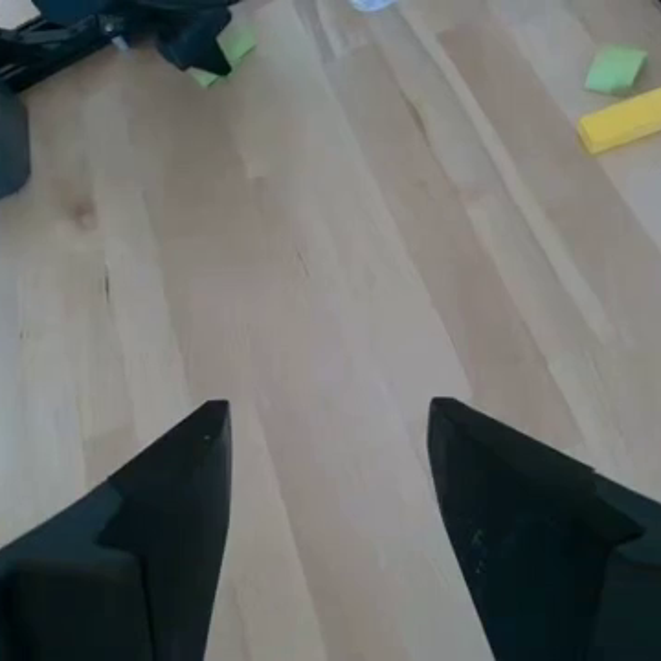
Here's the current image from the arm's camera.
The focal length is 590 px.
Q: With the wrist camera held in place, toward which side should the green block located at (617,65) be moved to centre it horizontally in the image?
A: left
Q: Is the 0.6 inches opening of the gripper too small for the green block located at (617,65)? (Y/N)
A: Y
